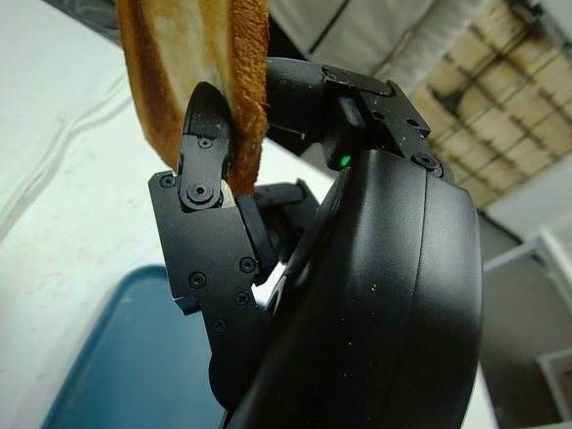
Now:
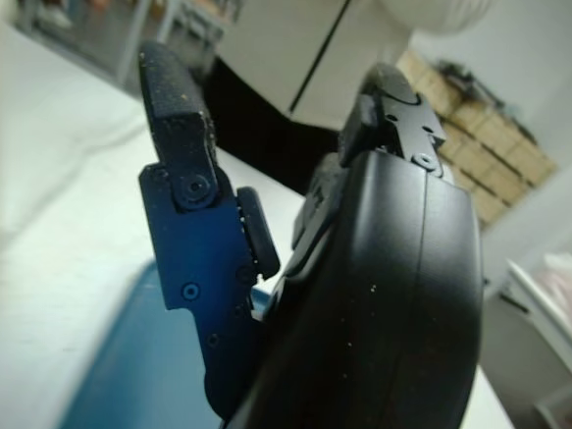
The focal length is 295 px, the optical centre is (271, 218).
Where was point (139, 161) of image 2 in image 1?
[129, 140]
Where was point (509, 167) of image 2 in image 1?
[566, 118]
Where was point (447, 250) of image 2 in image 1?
on the gripper
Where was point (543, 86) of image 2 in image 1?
out of view
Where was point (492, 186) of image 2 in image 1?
[542, 137]
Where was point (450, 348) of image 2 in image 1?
on the gripper
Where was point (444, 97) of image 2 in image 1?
[506, 30]
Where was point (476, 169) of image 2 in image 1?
[528, 117]
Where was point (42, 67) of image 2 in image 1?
[24, 21]
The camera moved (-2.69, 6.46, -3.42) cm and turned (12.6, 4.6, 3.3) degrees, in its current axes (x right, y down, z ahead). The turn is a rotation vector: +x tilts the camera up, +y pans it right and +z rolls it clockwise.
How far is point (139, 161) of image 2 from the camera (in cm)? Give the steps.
In image 1: (129, 140)
Lens distortion: small
With the camera's turn undone = (129, 140) rotated by (-12.6, -4.6, -3.3) degrees = (101, 214)
Parallax in y = 214 - 161 = 53 px
Pixels from centre = 214 - 218 = -4 px
Depth = (focal length × move down - pixels from centre × move ahead) / parallax = (295 × 6.46 - (-4) × (-3.42)) / 53 = (1905.7 - 13.68) / 53 = 1892.02 / 53 = 35.7 cm
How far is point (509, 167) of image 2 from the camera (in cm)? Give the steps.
In image 1: (566, 118)
Lens distortion: too large to triangulate
Estimated depth ≈ 243.1 cm
